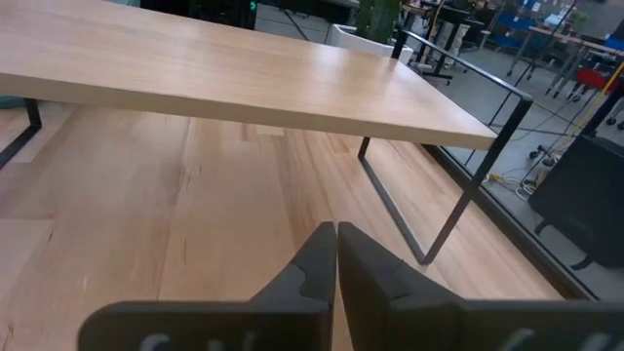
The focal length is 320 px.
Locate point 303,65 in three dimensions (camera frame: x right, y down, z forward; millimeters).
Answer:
(-4, -96, 275)

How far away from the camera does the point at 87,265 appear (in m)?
0.23

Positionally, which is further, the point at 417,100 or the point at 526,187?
the point at 526,187

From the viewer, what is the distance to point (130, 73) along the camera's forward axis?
0.626 feet

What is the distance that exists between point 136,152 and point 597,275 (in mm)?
2207

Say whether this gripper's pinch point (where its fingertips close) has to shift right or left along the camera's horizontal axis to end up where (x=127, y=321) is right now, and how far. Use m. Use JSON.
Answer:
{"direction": "left", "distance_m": 0.030}

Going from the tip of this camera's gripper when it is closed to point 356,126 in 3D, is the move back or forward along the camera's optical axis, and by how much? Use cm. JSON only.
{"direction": "forward", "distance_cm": 9.9}

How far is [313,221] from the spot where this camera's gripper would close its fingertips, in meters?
0.22

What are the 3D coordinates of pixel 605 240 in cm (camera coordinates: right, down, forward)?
(161.7, 34.8, 169.9)

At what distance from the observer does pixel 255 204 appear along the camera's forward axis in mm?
327

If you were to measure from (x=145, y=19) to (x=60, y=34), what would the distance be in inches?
3.51

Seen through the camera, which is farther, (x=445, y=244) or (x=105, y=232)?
(x=445, y=244)

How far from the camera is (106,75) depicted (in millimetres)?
182

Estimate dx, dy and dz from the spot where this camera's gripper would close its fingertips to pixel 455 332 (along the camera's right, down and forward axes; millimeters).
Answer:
(7, 0, -71)

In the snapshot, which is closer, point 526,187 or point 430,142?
point 430,142

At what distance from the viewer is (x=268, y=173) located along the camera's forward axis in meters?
0.38

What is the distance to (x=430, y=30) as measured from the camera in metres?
4.26

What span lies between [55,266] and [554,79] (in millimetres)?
6795

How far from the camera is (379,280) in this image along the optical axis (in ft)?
0.21

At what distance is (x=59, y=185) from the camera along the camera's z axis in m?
0.28

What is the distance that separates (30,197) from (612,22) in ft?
19.93

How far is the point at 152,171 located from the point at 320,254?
303mm

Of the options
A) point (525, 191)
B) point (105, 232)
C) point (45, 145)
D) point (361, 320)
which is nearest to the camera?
point (361, 320)

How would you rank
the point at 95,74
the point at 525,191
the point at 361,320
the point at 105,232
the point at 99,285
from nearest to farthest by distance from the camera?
the point at 361,320, the point at 95,74, the point at 99,285, the point at 105,232, the point at 525,191

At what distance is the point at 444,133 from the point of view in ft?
0.75

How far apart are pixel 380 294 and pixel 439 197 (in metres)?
0.40

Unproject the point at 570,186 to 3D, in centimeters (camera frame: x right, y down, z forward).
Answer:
(160.2, 6.3, 190.6)
